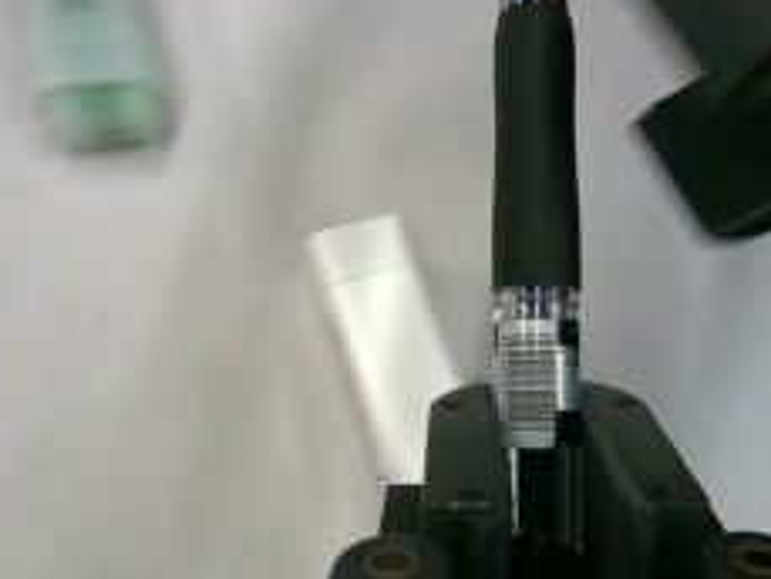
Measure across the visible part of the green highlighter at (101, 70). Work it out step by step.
True size ~ 2.9 cm
Endpoints: (28, 70), (170, 70)
Size in the image = 170 - 28 = 142 px
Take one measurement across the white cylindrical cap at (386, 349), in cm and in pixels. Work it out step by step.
True size ~ 1.8 cm
Endpoints: (349, 361), (439, 333)
Size in the image = sqrt((439 - 349)**2 + (361 - 333)**2) = 94 px
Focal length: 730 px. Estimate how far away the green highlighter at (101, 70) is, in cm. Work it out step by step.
Distance from the camera = focal length * true size / size in the image = 730 * 2.9 / 142 = 14.9 cm
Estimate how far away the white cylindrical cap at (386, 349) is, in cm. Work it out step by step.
Distance from the camera = focal length * true size / size in the image = 730 * 1.8 / 94 = 14.0 cm
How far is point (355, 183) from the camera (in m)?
0.17
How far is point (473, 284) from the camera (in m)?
0.17
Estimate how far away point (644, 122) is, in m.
0.11
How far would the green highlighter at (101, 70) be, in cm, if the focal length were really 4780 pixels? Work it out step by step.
Distance from the camera = focal length * true size / size in the image = 4780 * 2.9 / 142 = 97.6 cm
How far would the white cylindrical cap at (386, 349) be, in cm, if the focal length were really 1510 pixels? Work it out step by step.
Distance from the camera = focal length * true size / size in the image = 1510 * 1.8 / 94 = 28.9 cm
